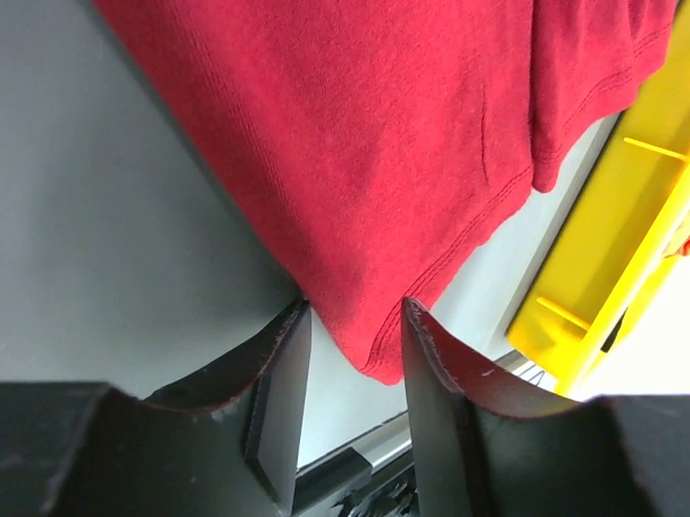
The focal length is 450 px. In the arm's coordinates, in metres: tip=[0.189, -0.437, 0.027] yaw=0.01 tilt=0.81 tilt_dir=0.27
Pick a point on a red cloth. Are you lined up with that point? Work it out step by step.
Red cloth: pixel (379, 123)
Where the gripper would land, going straight down: (343, 298)
Gap right in the picture ≈ 0.020 m
Gap up in the picture ≈ 0.056 m
Picture right, in the arm's axes = (cos(yaw), sin(yaw)) = (cos(0.01), sin(0.01)) = (1.000, 0.010)
Picture up, in the arm's axes = (-sin(yaw), cos(yaw)) = (-0.010, 1.000)
Move = gap right × picture right + gap up × picture up = 0.020 × (1.000, 0.010) + 0.056 × (-0.010, 1.000) = (0.019, 0.056) m
Goal = tip + move = (0.189, -0.437) + (0.019, 0.056) = (0.208, -0.381) m
Distance to move = √(0.019² + 0.056²) = 0.059 m
Lined up (within 0.02 m)? 0.059 ≥ 0.02, so no
